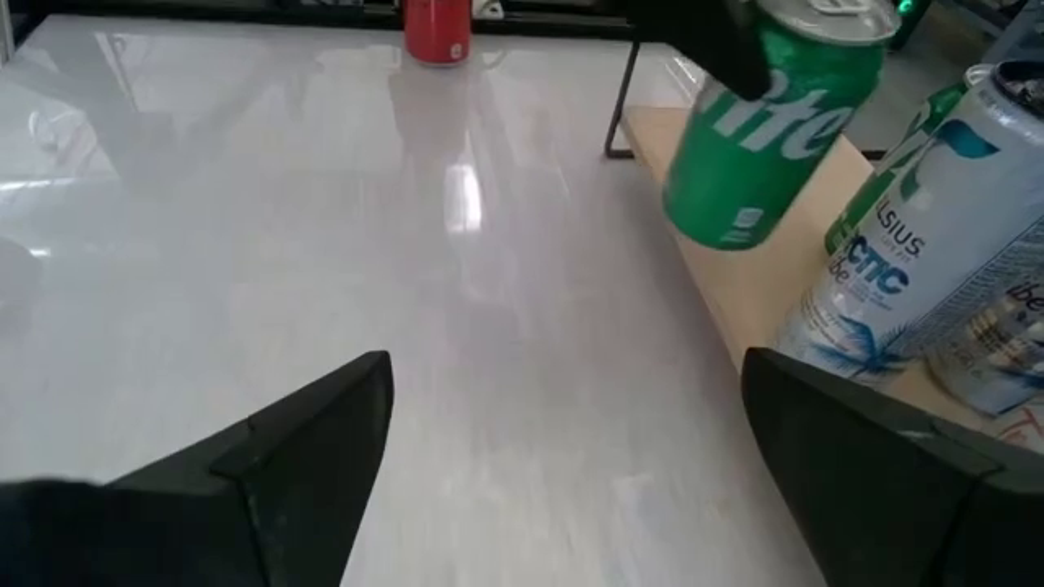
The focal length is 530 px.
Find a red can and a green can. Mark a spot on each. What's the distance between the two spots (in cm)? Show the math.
Red can: pixel (436, 23), depth ≈ 50.4 cm
Green can: pixel (756, 144), depth ≈ 22.8 cm
Gap in the image plane ≈ 26.6 cm
Depth gap = 50.4 - 22.8 = 27.6 cm
Distance = √(gap in the image plane² + depth gap²) = √(26.6² + 27.6²) = 38.3 cm
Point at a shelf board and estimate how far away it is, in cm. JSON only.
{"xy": [752, 282], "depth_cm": 32.1}
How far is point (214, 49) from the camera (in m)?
0.52
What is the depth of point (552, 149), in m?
0.47
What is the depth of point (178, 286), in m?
0.33
